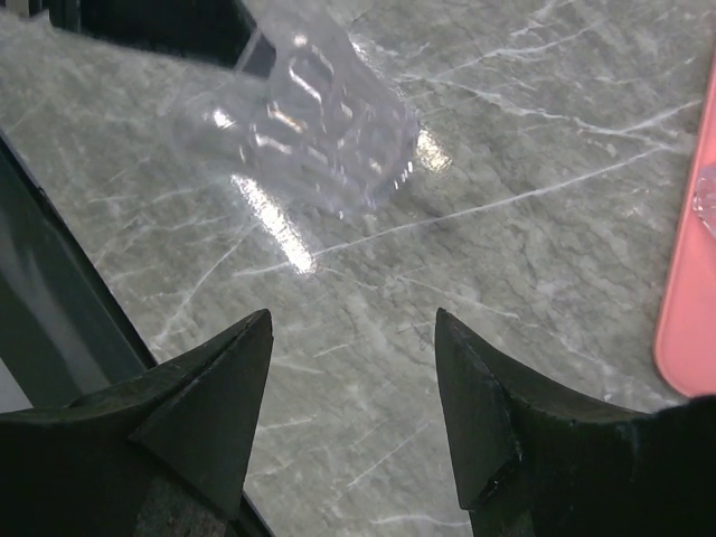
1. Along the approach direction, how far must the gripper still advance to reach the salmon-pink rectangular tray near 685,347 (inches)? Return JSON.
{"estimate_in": 2.7}
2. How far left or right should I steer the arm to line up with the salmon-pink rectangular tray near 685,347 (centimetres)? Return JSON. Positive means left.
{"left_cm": -22.2}
